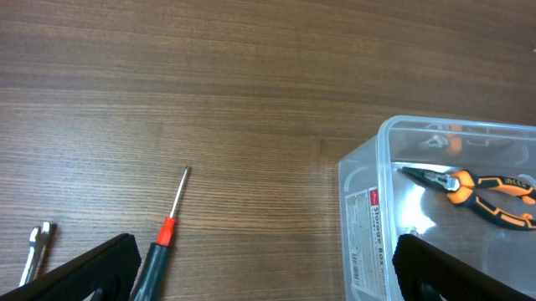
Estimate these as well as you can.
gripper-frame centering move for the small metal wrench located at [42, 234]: Left by 18.5cm, down by 8.7cm.
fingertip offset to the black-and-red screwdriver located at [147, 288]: Left by 9.6cm, down by 12.3cm, forward by 7.5cm.
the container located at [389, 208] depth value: 18.9cm.
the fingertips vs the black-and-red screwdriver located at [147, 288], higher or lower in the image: Higher.
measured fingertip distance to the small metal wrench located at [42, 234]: 22.6cm.
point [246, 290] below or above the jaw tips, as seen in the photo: Below.
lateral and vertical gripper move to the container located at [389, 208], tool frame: Right by 8.5cm, down by 4.7cm.
